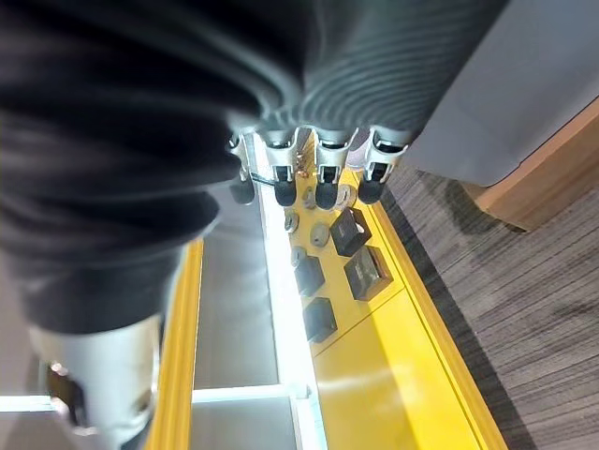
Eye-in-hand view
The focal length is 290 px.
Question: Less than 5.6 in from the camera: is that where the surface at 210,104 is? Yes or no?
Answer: Yes

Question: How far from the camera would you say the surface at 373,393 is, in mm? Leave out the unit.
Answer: 694

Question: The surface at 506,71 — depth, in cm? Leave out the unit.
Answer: 36.9

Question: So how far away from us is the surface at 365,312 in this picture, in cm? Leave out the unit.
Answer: 76.0

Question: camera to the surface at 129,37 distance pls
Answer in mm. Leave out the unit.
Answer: 50

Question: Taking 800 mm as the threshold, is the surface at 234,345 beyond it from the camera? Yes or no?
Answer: Yes

